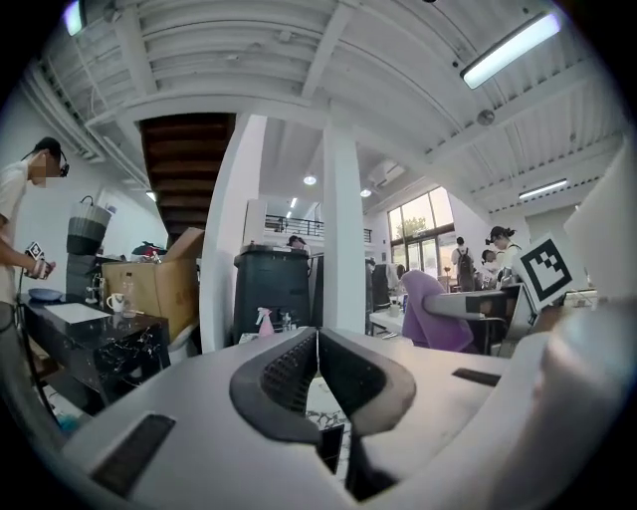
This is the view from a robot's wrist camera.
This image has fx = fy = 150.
Work out how much farther the surface at x=403, y=260 lies from the camera than the surface at x=256, y=314 does. [metres] Answer in JSON. Answer: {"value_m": 4.64}
From the camera's viewpoint, is the surface at x=422, y=139 closer in than the surface at x=199, y=212? Answer in JSON. Answer: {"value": true}
What is the depth value of the surface at x=247, y=171? [metres] Answer in JSON. Answer: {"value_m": 1.55}
Find out if the surface at x=303, y=222 is farther than 10 meters from the camera
Answer in JSON. Answer: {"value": false}
Measure the surface at x=256, y=314 to the surface at x=391, y=316, straight line. [metres] Answer in JSON. Answer: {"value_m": 1.04}
Give me the range from the camera to the surface at x=391, y=316. [metres] Answer in JSON. Answer: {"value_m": 1.11}
